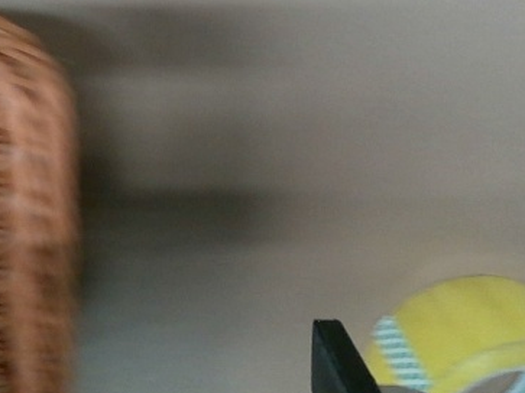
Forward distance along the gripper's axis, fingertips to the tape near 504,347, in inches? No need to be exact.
3 inches.

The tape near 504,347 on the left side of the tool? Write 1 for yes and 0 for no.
0

